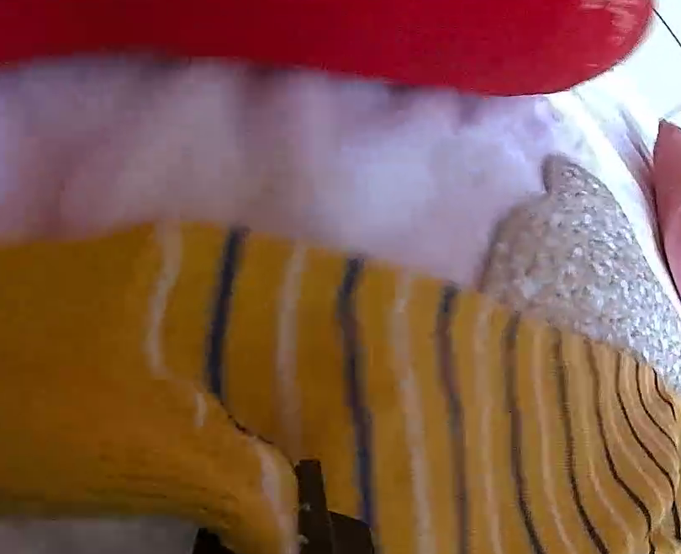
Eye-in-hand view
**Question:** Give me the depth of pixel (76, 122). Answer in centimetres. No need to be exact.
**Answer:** 14 cm

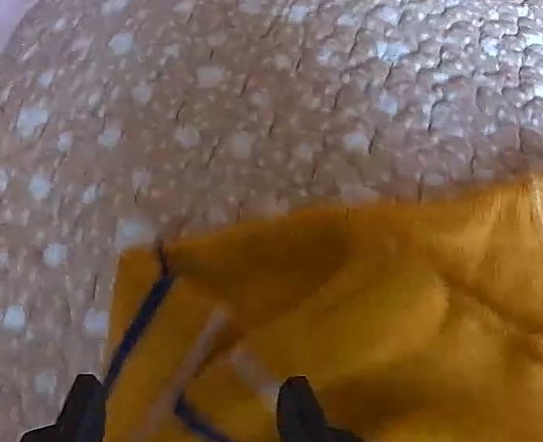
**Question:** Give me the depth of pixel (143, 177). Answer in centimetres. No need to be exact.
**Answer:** 21 cm

